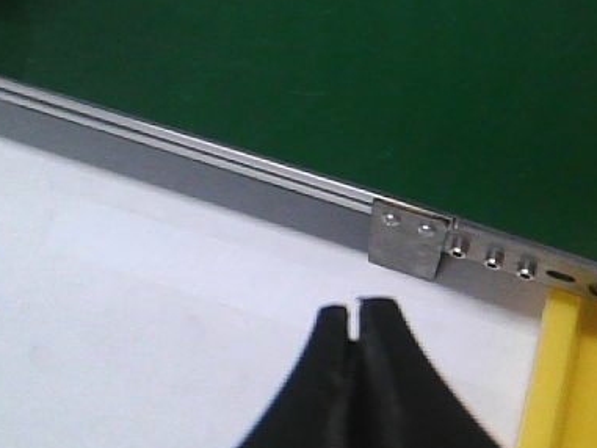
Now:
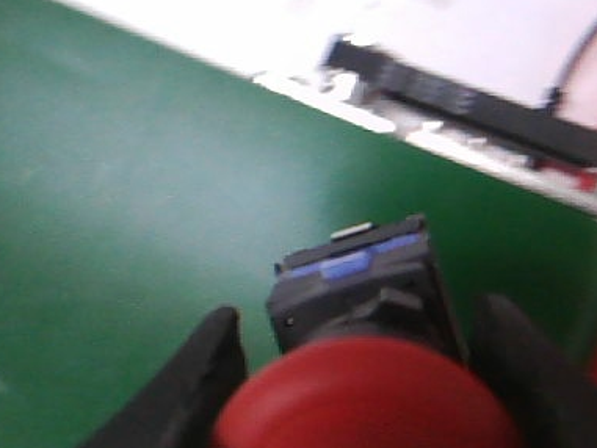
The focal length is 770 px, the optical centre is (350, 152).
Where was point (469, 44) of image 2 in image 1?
out of view
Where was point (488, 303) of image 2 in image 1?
on the gripper
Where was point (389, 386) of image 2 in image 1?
moved
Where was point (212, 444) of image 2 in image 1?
on the gripper
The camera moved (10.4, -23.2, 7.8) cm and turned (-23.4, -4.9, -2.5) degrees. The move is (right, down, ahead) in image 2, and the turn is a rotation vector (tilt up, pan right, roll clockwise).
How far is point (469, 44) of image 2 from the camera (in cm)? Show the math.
Same point in image 1: out of view, so can't triangulate
Depth by eye: about 29.7 cm
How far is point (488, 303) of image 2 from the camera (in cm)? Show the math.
Same point in image 1: it moves with the camera, so can't triangulate
Depth by eye: about 11.2 cm
